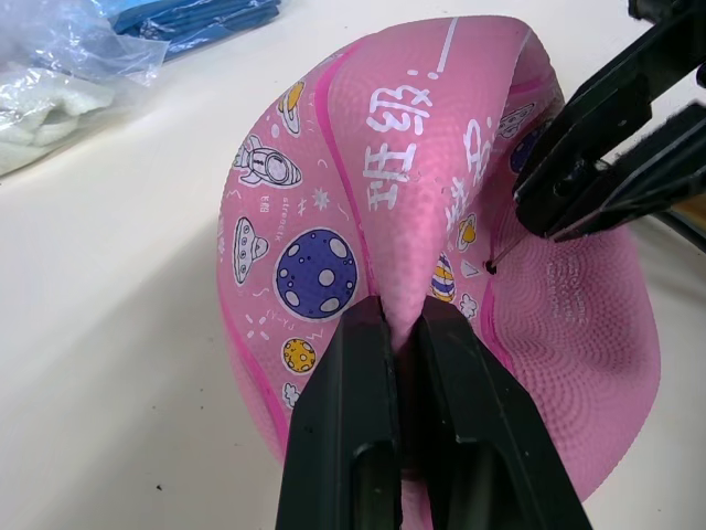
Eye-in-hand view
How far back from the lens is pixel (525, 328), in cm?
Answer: 13.9 cm
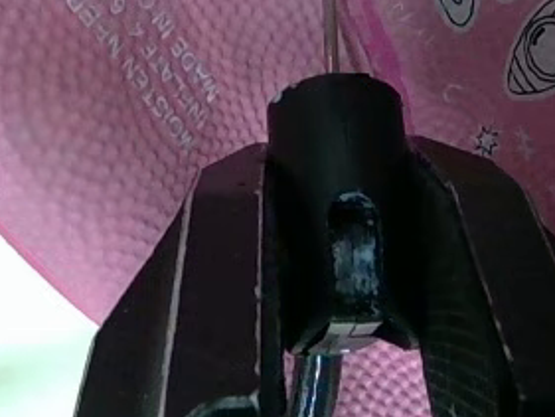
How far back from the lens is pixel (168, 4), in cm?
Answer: 10.2 cm
